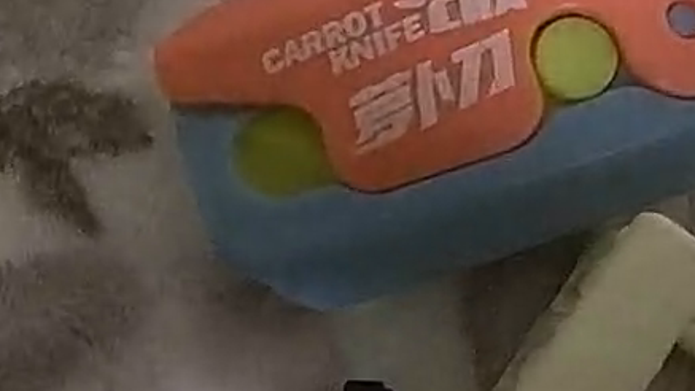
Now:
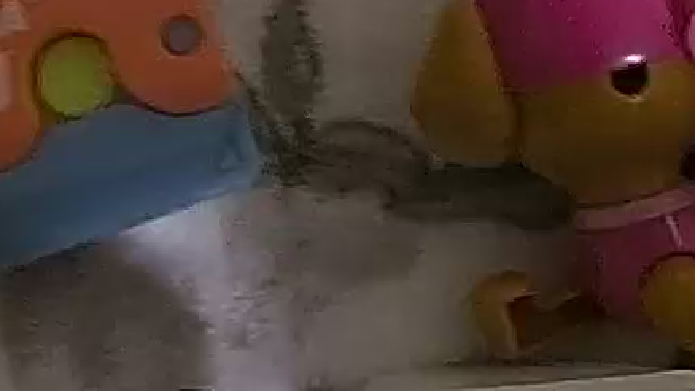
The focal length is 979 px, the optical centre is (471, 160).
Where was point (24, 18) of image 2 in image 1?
out of view
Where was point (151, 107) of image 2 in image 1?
[658, 89]
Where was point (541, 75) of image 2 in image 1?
out of view
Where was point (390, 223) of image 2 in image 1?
out of view
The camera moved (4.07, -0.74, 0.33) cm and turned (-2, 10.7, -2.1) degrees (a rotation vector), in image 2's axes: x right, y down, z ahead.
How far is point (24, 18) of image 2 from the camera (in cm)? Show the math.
Match in image 1: out of view, so can't triangulate
Estimated depth ≈ 11.4 cm
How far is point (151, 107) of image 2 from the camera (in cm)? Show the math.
Match in image 1: (658, 89)
Lens distortion: too large to triangulate
Estimated depth ≈ 11.7 cm
